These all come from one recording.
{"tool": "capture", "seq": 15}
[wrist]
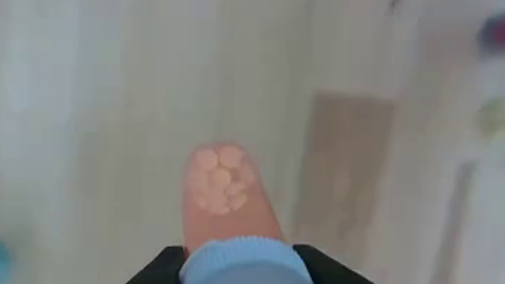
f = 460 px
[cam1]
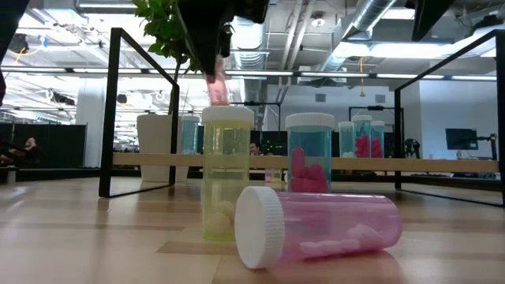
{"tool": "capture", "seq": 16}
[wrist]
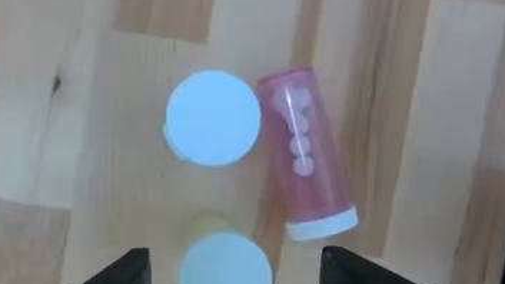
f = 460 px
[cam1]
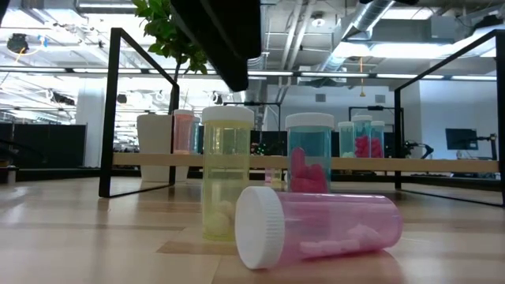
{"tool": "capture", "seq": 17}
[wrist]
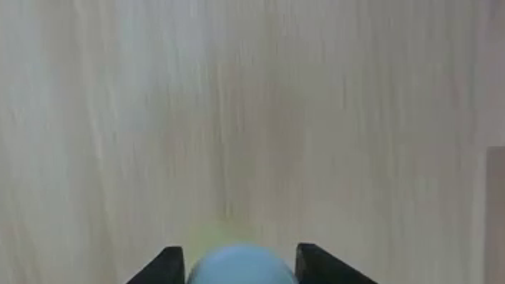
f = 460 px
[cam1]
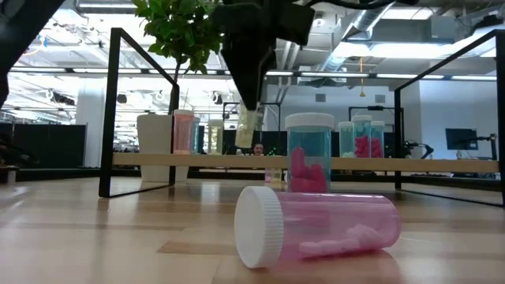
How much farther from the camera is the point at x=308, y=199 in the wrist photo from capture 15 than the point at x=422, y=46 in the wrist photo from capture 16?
52mm
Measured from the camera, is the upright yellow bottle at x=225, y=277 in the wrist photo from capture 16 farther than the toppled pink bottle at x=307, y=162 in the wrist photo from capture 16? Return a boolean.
false
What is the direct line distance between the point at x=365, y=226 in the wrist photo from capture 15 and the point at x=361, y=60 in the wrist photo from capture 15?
89mm
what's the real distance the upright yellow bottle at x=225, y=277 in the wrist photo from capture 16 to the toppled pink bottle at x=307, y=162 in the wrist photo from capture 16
72mm
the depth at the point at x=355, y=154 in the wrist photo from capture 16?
198mm
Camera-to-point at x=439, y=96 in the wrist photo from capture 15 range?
262mm
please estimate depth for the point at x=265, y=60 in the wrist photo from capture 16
192mm
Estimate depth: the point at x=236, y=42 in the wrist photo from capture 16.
191mm
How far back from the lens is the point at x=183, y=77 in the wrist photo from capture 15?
190mm
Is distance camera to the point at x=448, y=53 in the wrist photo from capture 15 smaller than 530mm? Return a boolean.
true
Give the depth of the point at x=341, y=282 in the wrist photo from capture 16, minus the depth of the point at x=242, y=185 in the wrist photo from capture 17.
-77mm
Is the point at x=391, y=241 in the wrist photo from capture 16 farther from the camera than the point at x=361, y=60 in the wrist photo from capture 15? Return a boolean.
false
